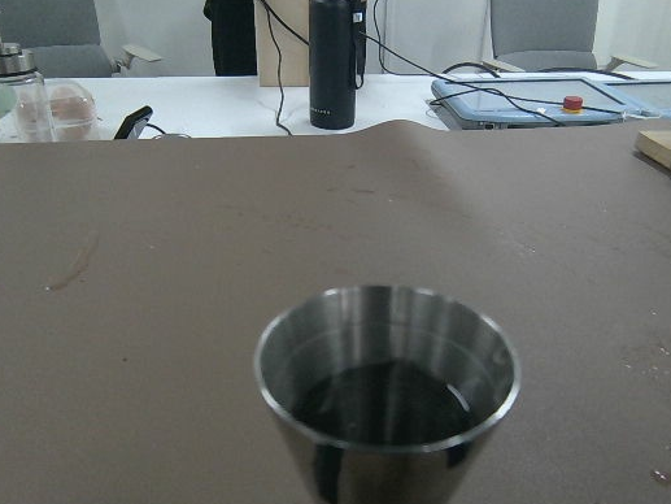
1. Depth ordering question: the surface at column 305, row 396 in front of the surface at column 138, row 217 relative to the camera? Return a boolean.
True
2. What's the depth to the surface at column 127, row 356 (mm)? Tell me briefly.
Depth: 288 millimeters.
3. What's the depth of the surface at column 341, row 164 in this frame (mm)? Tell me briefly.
Close to 515 millimeters.
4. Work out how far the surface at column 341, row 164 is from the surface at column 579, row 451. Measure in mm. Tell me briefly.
roughly 330 millimeters
